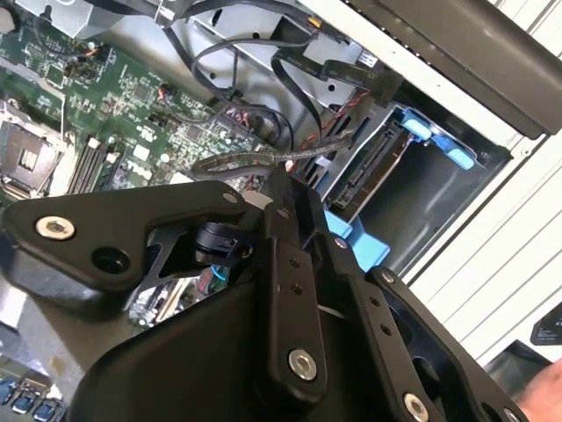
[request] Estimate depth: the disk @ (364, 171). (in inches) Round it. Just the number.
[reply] 8
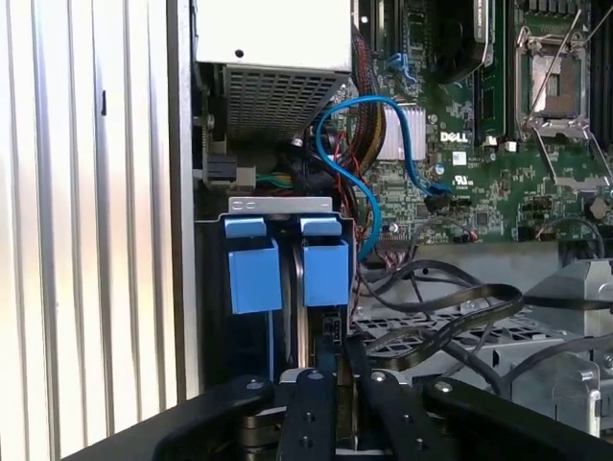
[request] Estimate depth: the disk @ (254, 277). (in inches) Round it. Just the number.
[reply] 6
